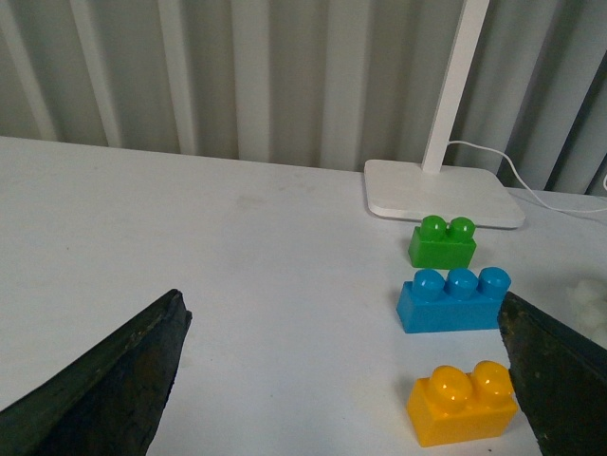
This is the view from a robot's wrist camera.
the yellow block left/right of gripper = Right.
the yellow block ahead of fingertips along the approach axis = 2.8 inches.
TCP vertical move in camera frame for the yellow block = Down.
